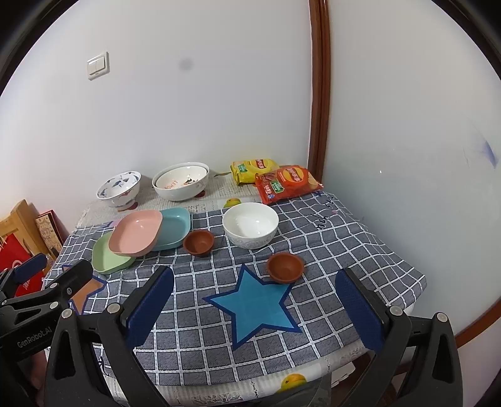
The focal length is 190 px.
Tell me if the brown bowl @ (286,267) is wider than 10cm. Return a boolean.
Answer:
False
At what distance from the camera does the blue star @ (254,306) appear? [cm] Roughly is fine. Digits only.
Answer:
32
Please compare the yellow bag and the brown bowl @ (286,267) and say which is nearer to the camera.
Answer:
brown bowl
